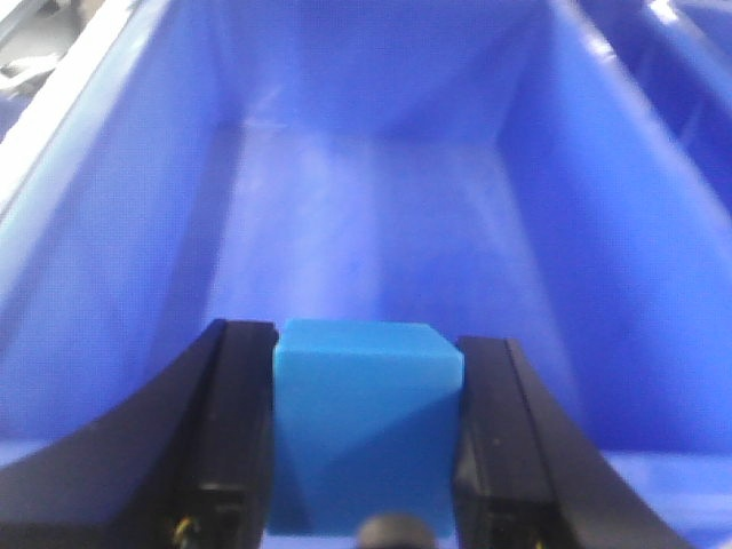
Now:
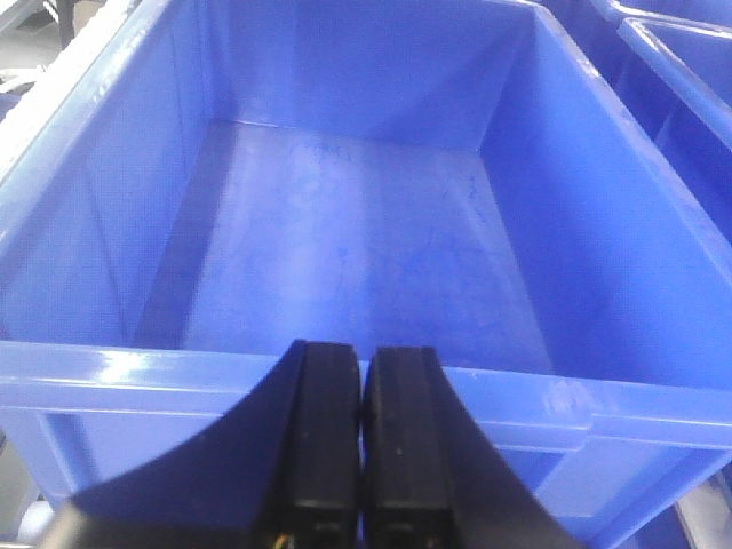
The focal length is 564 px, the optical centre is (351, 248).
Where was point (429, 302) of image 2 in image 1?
[445, 315]
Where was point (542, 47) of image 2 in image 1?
[558, 37]
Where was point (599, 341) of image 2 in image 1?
[626, 360]
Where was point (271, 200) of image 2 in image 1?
[280, 211]
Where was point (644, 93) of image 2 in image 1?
[670, 80]
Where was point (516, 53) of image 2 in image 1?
[531, 42]
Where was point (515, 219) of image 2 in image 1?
[534, 220]
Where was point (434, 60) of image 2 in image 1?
[443, 54]
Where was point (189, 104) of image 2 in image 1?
[190, 117]
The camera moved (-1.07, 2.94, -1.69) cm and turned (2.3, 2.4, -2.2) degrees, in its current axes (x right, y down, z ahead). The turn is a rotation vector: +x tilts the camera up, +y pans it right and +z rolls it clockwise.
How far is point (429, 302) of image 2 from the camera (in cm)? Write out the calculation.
Same point in image 1: (445, 315)
Lens distortion: small
Corrected for the turn = (445, 315) rotated by (-2.3, -2.4, 2.2) degrees = (418, 341)
Parallax in y = 341 - 302 = 39 px
Pixels from centre = 341 - 248 = 93 px
Depth = (focal length * move down - pixels from centre * move ahead) / parallax = (564 * 2.94 - 93 * (-1.69)) / 39 = (1658.16 - (-157.17)) / 39 = 1815.33 / 39 = 46.5 cm
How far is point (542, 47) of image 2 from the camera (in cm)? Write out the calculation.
Same point in image 1: (558, 37)
Lens distortion: small
Corrected for the turn = (558, 37) rotated by (-2.3, -2.4, 2.2) degrees = (536, 73)
Parallax in y = 73 - 47 = 26 px
Pixels from centre = 73 - 248 = -175 px
Depth = (focal length * move down - pixels from centre * move ahead) / parallax = (564 * 2.94 - (-175) * (-1.69)) / 26 = (1658.16 - 295.75) / 26 = 1362.41 / 26 = 52.4 cm
